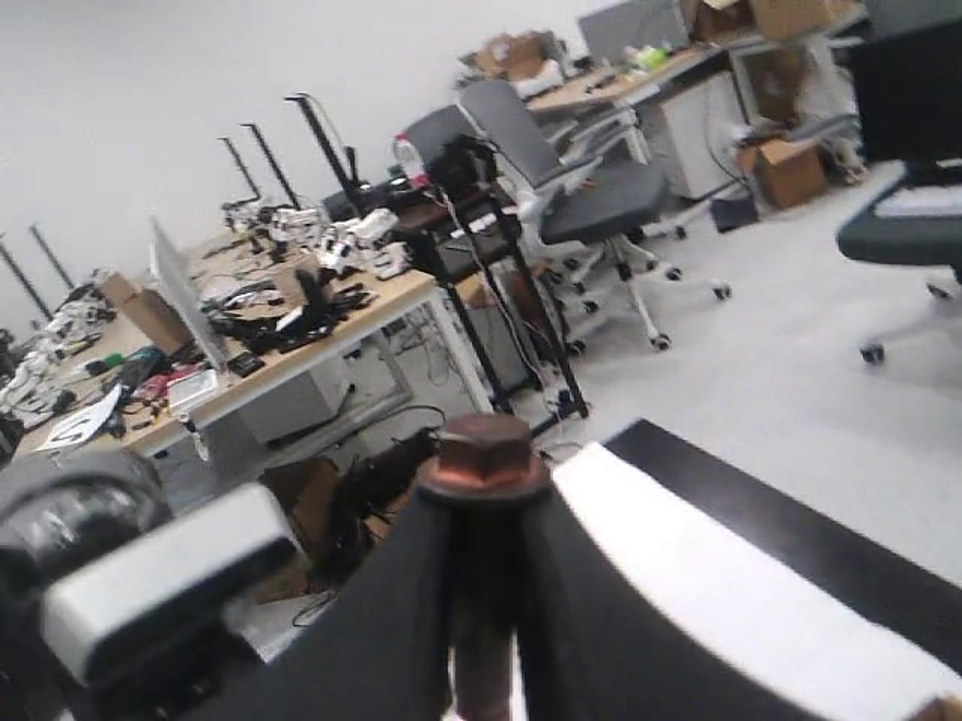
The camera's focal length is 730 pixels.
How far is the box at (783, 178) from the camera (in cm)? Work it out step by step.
Physical span ≈ 30.3 cm
Opposite edges: (775, 141), (790, 207)
Span in the image = √((790 - 775)² + (207 - 141)²) = 68 px
Depth = focal length · physical span / span in the image = 730 · 30.3 / 68 = 325.3 cm
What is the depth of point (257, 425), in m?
3.379
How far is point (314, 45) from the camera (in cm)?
476.0
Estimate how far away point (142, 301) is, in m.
2.218
